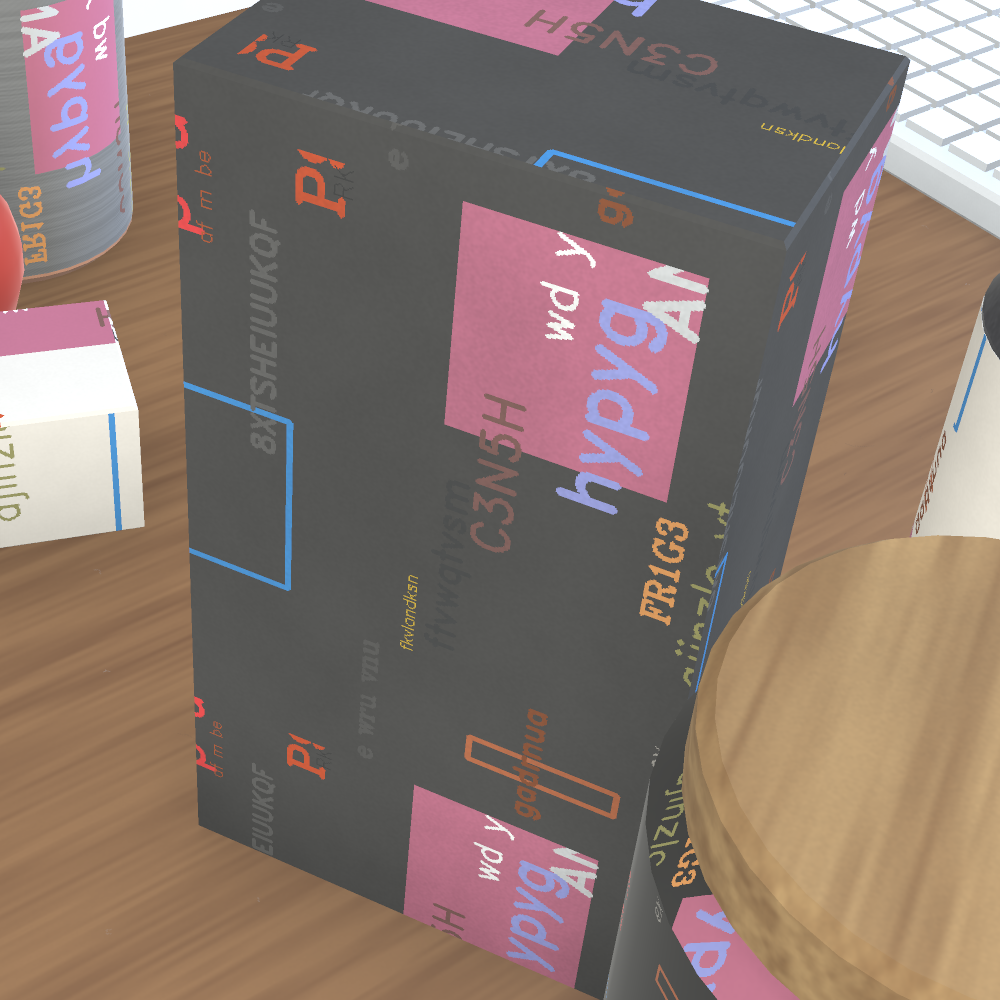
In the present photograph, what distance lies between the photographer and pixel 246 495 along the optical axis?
1.028 ft

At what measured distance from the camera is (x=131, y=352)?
502 millimetres

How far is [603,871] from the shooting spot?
0.331 m

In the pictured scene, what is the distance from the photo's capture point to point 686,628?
288 millimetres

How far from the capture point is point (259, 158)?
0.884 ft

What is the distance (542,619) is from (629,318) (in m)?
0.063

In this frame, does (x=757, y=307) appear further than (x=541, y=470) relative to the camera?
No

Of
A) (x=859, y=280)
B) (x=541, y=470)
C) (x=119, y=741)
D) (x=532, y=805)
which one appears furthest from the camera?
(x=859, y=280)

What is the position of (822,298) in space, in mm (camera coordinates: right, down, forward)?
(51, -32, 286)

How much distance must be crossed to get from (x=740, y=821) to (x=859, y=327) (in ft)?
1.178

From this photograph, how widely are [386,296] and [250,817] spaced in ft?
0.452

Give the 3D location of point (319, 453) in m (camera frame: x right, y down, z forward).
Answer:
(-0.030, -0.008, 0.300)

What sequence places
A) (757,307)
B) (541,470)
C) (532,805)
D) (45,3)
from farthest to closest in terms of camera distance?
(45,3) > (532,805) > (541,470) > (757,307)

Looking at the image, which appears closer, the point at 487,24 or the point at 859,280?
the point at 487,24

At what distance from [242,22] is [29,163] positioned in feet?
0.778

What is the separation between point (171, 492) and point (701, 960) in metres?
0.275

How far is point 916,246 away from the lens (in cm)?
58.1

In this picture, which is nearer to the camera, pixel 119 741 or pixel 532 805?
pixel 532 805

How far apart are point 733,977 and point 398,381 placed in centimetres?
11.3

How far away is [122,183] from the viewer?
528 millimetres

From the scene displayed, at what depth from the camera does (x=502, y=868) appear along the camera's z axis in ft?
1.125

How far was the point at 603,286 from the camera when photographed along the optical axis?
0.842 feet

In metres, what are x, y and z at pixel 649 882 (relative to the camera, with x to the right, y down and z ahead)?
(0.018, 0.047, 0.223)
